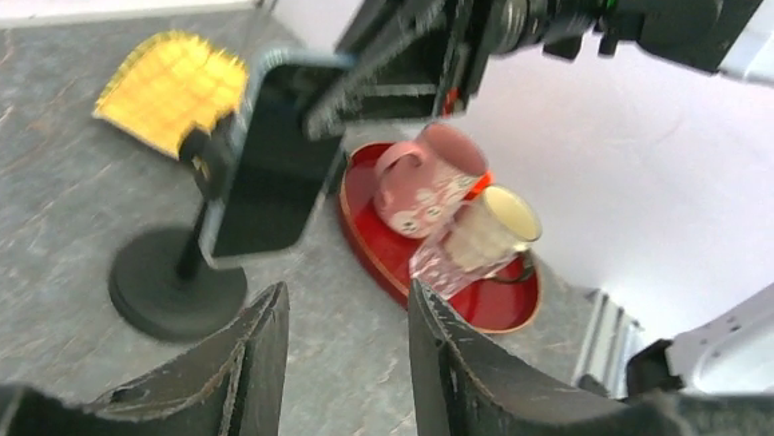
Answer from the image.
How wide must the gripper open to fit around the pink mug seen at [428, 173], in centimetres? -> 13.9 cm
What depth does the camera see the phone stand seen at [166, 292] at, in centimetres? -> 42.0 cm
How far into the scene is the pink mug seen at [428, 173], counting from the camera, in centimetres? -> 57.4 cm
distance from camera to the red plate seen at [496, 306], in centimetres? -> 64.3 cm
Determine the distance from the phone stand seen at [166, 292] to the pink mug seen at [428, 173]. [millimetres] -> 300 mm
